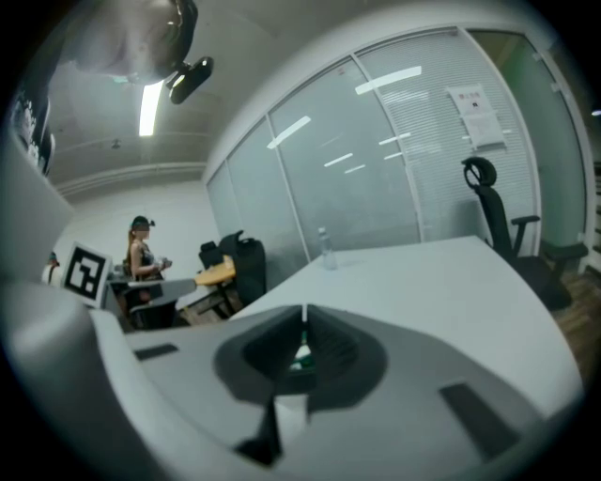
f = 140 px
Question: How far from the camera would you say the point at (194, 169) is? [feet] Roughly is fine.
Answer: Depth: 8 ft.

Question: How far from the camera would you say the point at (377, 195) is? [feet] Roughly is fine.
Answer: Depth: 3 ft.

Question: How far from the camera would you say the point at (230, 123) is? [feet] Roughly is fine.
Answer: Depth: 6 ft.

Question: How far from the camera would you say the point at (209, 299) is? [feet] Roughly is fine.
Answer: Depth: 8 ft.

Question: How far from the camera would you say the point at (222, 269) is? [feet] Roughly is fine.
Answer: Depth: 5 ft.

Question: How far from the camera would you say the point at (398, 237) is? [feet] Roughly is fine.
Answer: Depth: 3 ft.

